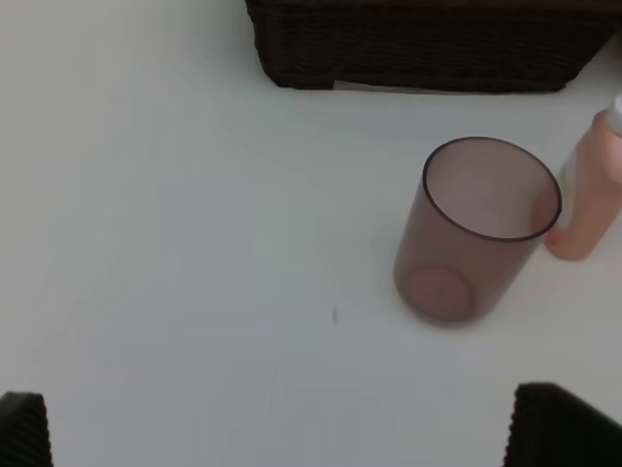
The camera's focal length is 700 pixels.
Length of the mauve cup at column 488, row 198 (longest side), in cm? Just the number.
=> 11.4
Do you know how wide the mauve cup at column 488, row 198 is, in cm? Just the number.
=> 6.7
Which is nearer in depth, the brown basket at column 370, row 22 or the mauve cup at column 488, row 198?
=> mauve cup
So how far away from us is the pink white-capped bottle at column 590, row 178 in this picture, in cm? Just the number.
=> 42.5
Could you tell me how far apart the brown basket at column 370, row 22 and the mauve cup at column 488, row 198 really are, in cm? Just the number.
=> 15.7
